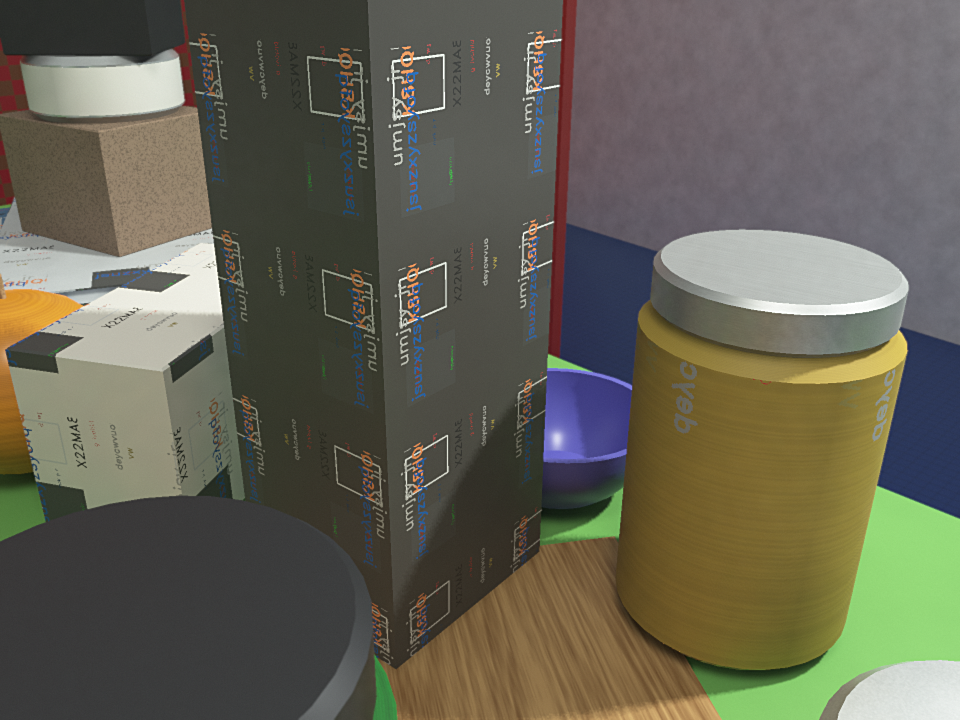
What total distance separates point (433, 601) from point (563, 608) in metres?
0.05

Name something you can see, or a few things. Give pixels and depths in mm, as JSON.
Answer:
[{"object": "can", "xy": [103, 87], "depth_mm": 487}]

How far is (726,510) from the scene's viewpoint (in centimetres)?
25.5

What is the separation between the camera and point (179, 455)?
1.042 feet

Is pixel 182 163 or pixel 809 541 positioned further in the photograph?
pixel 182 163

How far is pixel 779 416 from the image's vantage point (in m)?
0.24

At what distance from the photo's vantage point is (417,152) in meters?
0.23

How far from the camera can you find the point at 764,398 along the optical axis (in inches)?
9.37

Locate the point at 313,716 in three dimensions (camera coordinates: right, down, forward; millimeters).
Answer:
(-18, 38, 95)

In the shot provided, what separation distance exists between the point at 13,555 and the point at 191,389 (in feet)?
0.68

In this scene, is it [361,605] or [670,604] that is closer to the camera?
[361,605]

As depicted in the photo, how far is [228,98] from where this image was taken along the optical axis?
242 millimetres

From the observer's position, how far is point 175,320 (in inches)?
13.39

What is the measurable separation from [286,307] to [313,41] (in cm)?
7.5

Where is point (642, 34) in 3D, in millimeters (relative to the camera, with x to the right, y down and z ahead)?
(569, -1139, 3150)

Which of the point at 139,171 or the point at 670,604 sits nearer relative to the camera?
the point at 670,604

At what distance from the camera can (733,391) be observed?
24.1cm

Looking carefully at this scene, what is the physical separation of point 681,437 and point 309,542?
15.6 cm
